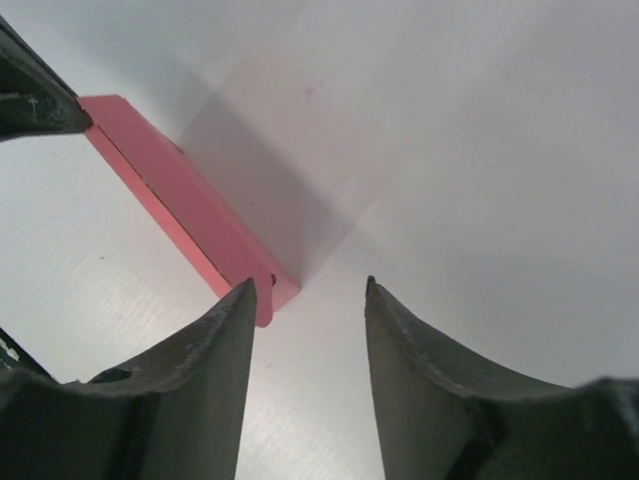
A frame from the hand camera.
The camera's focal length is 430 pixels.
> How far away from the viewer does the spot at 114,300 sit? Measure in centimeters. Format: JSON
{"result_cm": 28.7}
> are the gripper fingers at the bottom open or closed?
They're open, with a clear gap between the tips.
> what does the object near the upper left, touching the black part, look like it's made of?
It looks like smooth, hard plastic.
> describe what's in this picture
A reddish-pink block sits at an angle on a pale surface, touching a black part at the upper left, with two dark gripper fingers at the bottom edge.
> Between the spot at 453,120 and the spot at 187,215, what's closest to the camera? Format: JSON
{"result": "spot at 187,215"}
